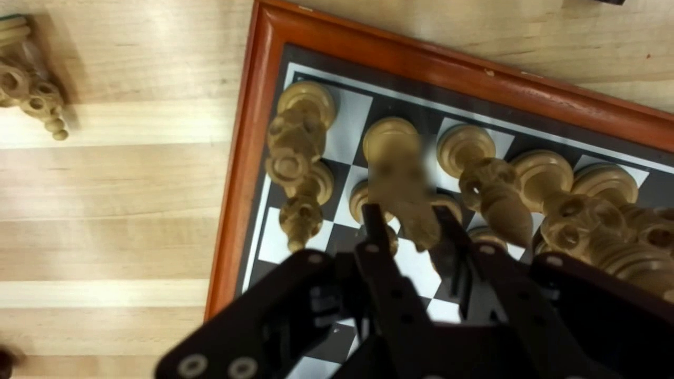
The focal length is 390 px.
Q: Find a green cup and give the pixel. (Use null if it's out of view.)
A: null
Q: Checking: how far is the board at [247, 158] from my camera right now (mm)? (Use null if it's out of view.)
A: Depth: 218 mm.
